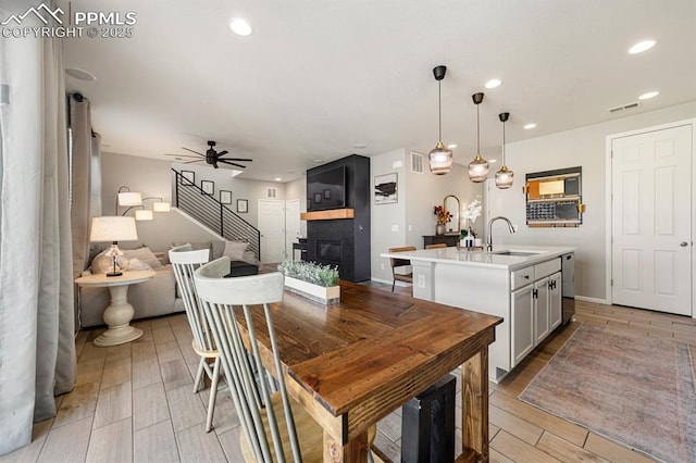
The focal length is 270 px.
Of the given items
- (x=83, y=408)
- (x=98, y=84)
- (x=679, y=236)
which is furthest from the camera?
(x=679, y=236)

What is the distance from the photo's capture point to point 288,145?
5070mm

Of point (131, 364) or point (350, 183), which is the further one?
point (350, 183)

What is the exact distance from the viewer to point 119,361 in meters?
2.43

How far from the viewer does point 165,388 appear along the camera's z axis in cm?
202

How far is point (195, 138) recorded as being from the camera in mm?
4656

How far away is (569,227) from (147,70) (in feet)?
19.3

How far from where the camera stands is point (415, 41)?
2221 millimetres

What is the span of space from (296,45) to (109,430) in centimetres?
295

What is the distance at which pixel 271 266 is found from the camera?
27.1 ft

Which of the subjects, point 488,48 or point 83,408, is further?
point 488,48

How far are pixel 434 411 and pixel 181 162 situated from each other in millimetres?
7217

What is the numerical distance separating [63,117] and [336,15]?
212 cm

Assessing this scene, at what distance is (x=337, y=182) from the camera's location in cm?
606

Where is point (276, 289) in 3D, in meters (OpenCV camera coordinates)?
(-0.19, 0.15, 0.72)

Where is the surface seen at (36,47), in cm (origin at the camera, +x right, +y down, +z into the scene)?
(-177, -105, 155)

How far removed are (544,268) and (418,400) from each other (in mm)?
2118

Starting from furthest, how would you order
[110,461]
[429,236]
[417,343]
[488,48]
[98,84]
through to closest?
[429,236]
[98,84]
[488,48]
[110,461]
[417,343]

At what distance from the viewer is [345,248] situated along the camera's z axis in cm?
592

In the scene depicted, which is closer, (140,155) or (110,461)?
(110,461)

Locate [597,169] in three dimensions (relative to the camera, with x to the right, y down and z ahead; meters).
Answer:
(3.71, -0.93, 4.06)

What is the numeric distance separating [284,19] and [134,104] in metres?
2.59

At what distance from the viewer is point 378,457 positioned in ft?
4.13
